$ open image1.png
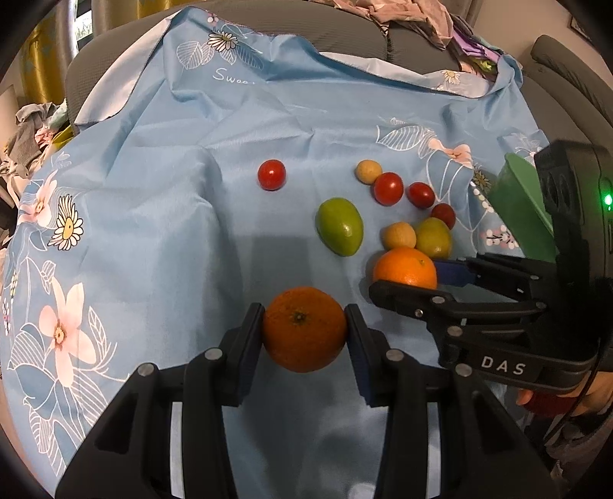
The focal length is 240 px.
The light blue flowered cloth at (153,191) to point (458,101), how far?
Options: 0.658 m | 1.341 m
0.658 m
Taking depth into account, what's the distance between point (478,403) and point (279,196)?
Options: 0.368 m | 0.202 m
0.202 m
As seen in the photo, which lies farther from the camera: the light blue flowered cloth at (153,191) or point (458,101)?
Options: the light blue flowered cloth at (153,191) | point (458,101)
point (458,101)
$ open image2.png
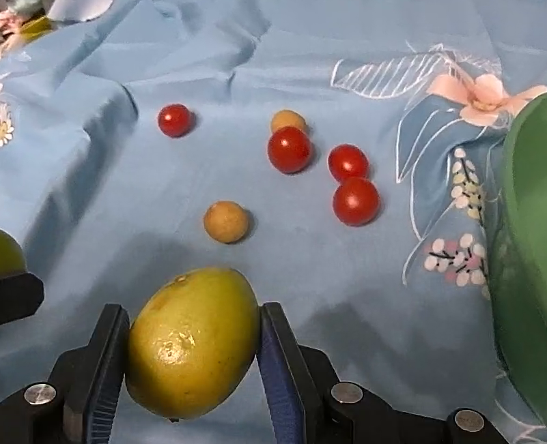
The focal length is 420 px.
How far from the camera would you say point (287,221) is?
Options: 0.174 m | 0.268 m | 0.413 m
0.268 m
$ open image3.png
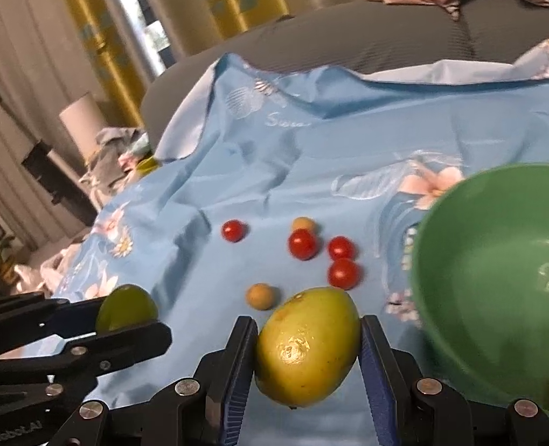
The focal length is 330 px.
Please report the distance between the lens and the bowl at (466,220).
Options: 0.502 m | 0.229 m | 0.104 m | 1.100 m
0.229 m
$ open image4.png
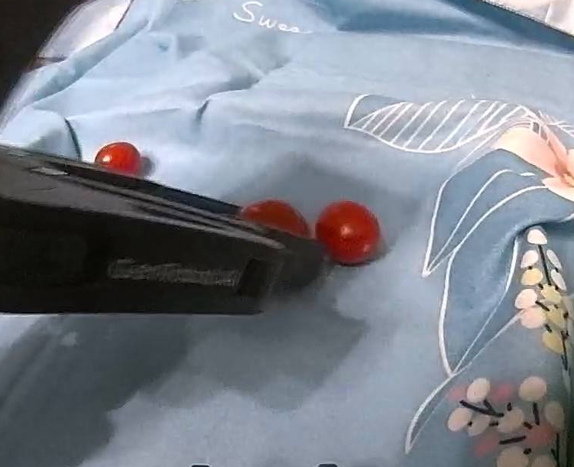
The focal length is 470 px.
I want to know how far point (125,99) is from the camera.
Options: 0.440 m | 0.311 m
0.311 m
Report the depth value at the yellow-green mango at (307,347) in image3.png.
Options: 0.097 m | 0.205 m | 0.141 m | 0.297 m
0.097 m
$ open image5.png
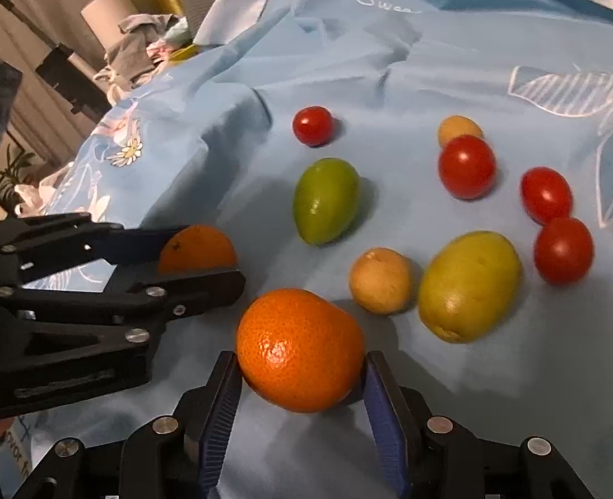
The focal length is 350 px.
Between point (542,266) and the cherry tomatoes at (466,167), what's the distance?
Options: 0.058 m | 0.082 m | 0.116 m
0.058 m
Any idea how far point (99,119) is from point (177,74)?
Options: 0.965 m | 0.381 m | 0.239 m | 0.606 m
0.965 m
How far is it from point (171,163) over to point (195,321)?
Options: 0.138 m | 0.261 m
0.138 m
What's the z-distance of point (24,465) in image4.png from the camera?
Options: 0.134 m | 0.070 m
0.134 m
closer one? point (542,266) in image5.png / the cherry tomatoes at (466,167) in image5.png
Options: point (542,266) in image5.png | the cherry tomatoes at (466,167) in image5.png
point (542,266) in image5.png
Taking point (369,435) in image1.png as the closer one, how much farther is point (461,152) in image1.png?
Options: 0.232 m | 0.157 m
0.157 m
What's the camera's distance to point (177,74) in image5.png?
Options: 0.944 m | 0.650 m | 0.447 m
0.447 m
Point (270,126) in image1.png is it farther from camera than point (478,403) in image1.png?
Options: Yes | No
Yes
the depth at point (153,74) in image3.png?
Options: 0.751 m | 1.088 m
1.088 m
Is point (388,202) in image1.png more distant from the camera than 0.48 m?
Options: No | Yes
No
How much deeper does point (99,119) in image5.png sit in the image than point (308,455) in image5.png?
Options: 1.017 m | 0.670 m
1.017 m
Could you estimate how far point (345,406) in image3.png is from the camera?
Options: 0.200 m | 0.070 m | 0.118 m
0.200 m
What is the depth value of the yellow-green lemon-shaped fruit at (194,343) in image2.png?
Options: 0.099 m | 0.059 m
0.099 m
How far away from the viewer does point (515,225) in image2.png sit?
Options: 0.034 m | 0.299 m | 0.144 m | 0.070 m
0.144 m
